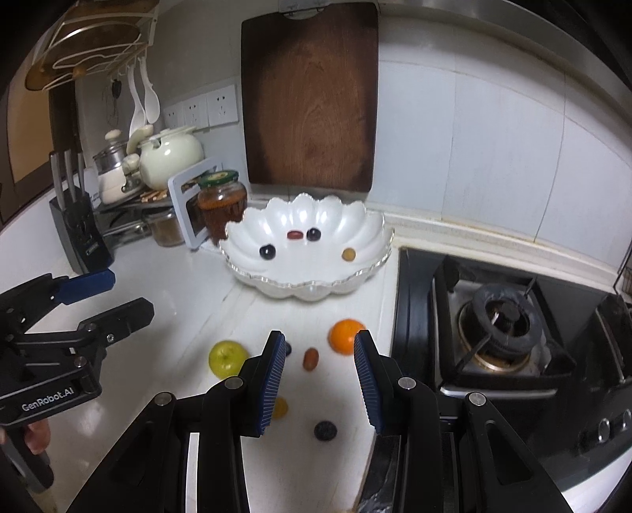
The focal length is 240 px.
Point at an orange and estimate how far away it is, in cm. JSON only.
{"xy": [346, 336], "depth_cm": 27.0}
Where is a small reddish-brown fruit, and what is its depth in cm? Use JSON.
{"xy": [310, 358], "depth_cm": 26.9}
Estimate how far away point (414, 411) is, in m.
0.061
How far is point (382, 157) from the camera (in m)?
0.425
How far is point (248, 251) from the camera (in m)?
0.426
